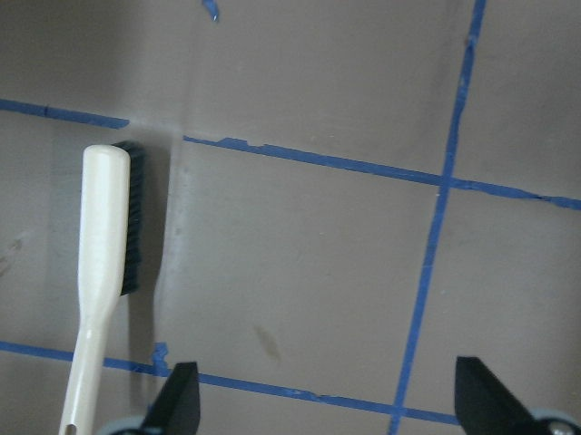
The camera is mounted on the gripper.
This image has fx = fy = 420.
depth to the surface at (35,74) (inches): 13.6
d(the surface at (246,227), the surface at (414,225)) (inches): 5.7
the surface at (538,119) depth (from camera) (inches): 13.7
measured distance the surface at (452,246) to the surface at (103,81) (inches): 12.9
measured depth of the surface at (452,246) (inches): 14.5
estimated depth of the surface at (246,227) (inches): 14.3
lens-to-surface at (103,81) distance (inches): 13.6
